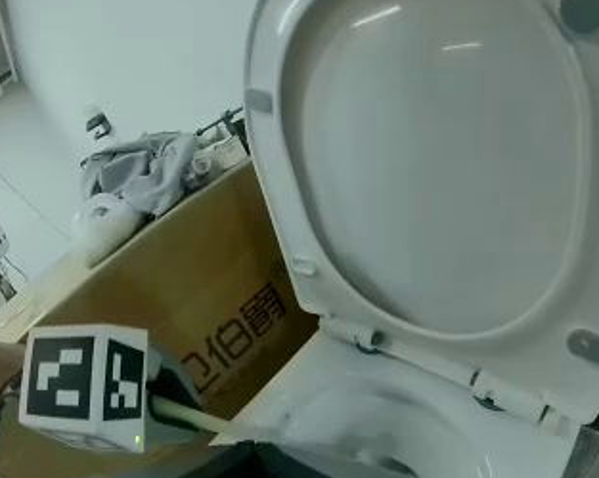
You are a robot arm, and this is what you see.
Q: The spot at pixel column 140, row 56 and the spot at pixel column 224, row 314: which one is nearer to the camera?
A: The spot at pixel column 224, row 314
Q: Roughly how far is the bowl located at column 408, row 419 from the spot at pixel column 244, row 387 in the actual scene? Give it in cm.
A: 28.3 centimetres
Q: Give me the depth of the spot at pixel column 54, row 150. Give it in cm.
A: 242.1 centimetres
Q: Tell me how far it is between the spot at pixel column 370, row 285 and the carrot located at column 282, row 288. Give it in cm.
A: I don't see the carrot anywhere in the frame.
